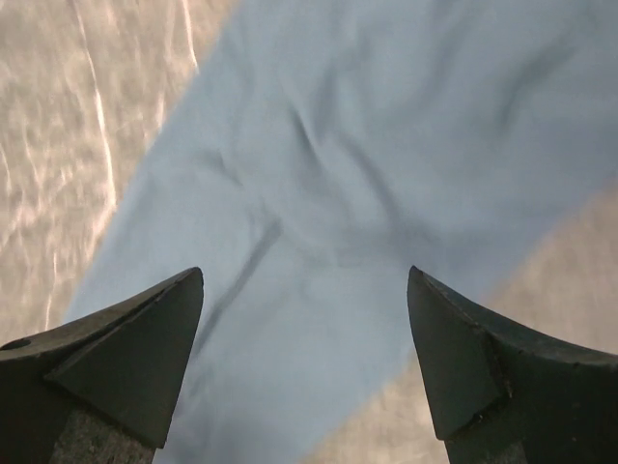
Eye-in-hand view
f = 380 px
Point (343, 318) is how far from the camera in millimetres? Leave out the unit.
298
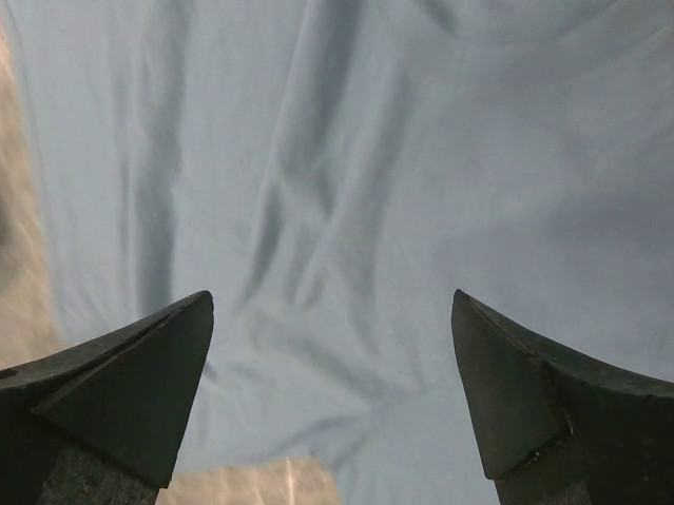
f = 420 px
Point (300, 98) is how far from the camera in millimetres? Leave out the unit.
286
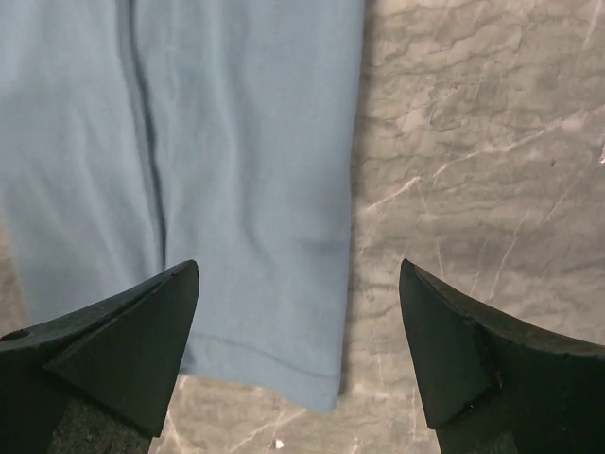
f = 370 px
Point (24, 404) is how far from the camera in millimetres? Leave out the unit.
60
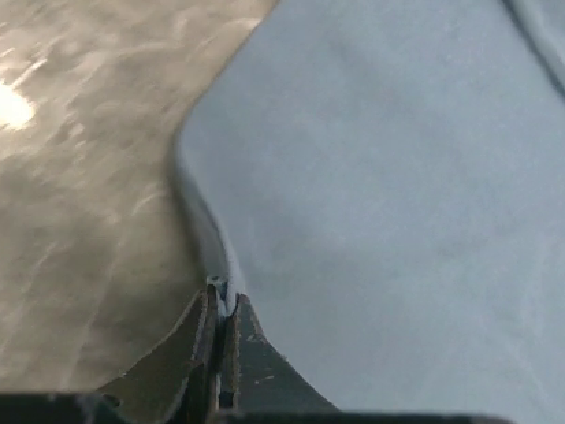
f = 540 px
Point (121, 78) is how far from the camera in millimetres? Leave out the unit.
176
